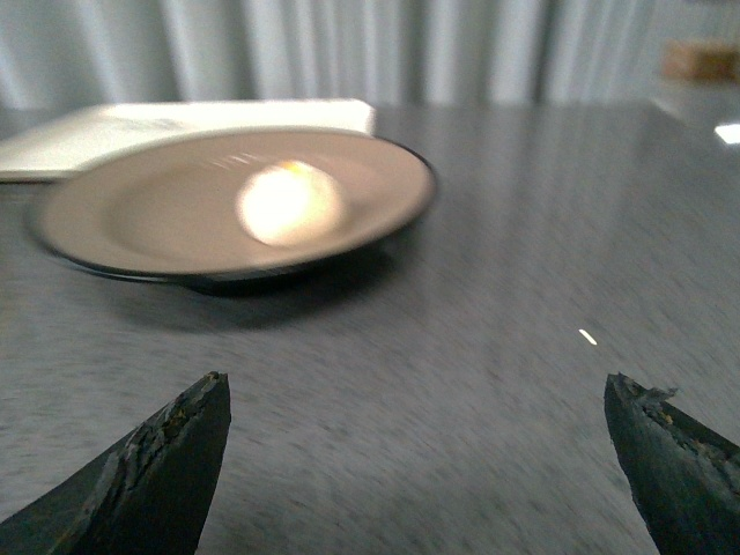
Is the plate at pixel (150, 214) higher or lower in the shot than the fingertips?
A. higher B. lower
A. higher
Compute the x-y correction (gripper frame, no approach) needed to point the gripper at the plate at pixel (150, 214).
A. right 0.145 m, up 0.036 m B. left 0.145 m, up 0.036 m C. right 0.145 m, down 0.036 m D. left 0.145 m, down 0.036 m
D. left 0.145 m, down 0.036 m
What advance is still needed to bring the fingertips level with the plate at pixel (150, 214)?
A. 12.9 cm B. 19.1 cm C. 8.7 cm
B. 19.1 cm
